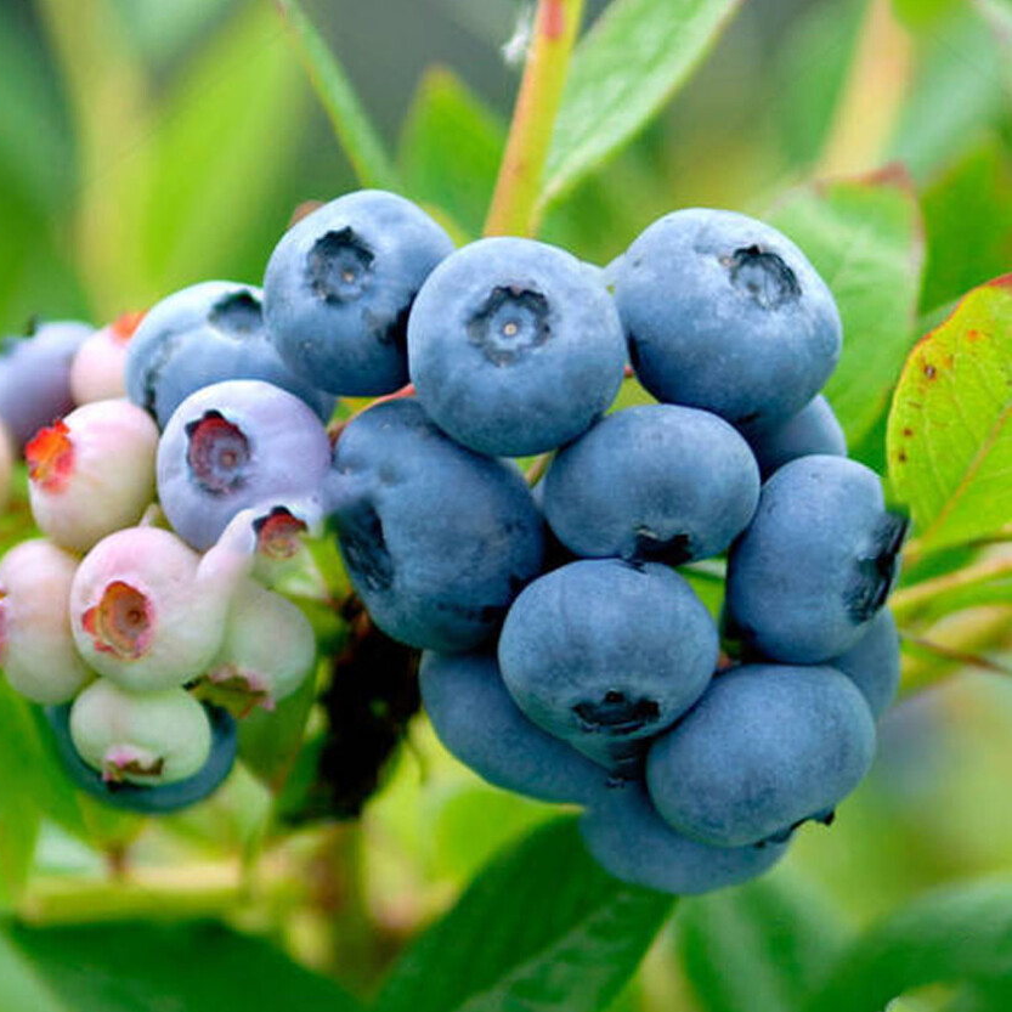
Does the unripe pink berry at <33, 622> fall at a range of less than 300 mm from the camera?
[a] No
[b] Yes
Answer:
[b]
Estimate the extra distance from the camera to the green leaf at <205, 1008> compared with the blueberry cluster at <464, 519>.
[a] 38 mm
[b] 53 mm
Answer:
[b]
For this image, determine the depth of the surface at <516, 640>.
[a] 85 mm
[b] 164 mm
Answer:
[b]
For this image, is the ripe blue blueberry at <431, 530> less than 390 mm away from the camera?
[a] Yes
[b] No
Answer:
[a]
